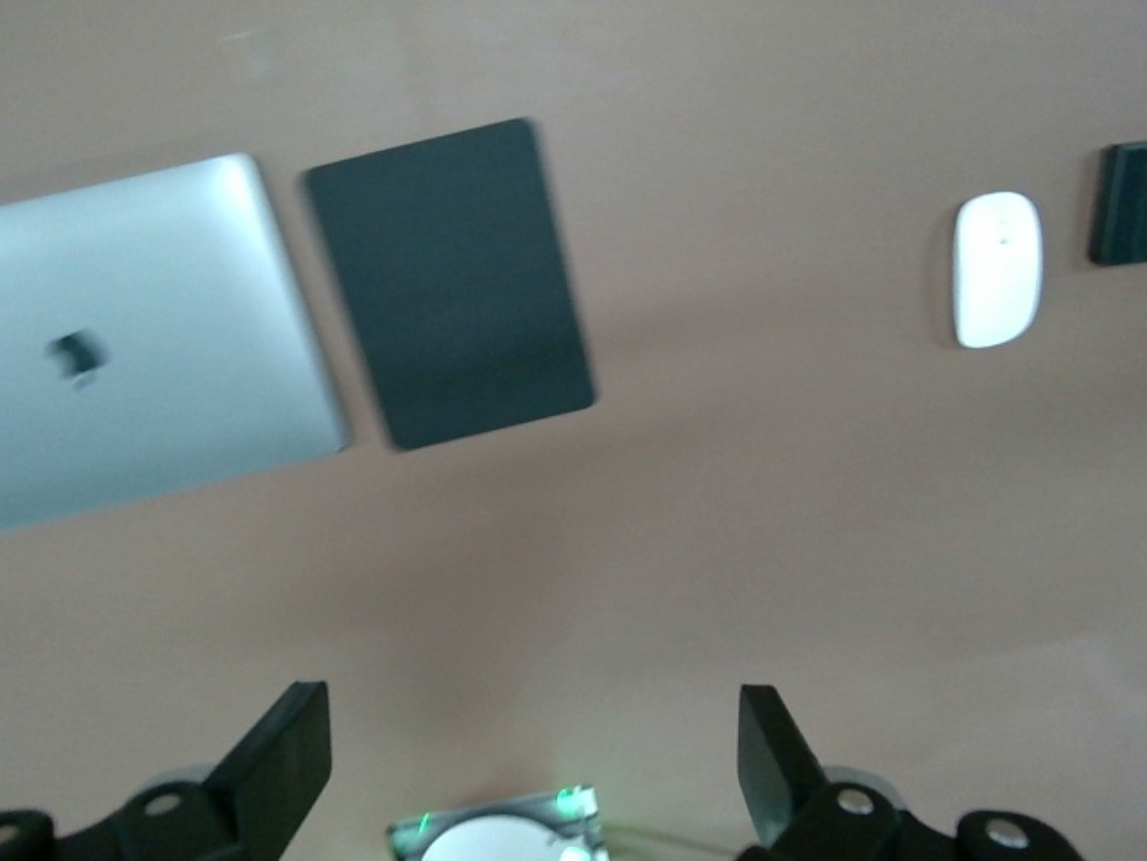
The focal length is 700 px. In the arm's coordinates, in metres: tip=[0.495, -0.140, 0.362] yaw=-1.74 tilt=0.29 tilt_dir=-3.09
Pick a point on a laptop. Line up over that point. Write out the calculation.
Laptop: pixel (162, 359)
Spot straight below the gripper: (529, 340)
Error right in the image: about -0.255 m
Error up in the image: about 0.001 m
Image right, in the arm's axes = (cos(yaw), sin(yaw)) = (cos(-1.74), sin(-1.74)) = (-0.168, -0.986)
Image up, in the arm's axes = (-sin(yaw), cos(yaw)) = (0.986, -0.168)
Move = error right * image right + error up * image up = -0.255 * (-0.168, -0.986) + 0.001 * (0.986, -0.168) = (0.044, 0.251) m
Target = tip + move = (0.495, -0.140) + (0.044, 0.251) = (0.539, 0.111) m
Distance to move = sqrt(0.044^2 + 0.251^2) = 0.255 m
Lined up to begin with (within 0.02 m)? 0.255 >= 0.02, so no
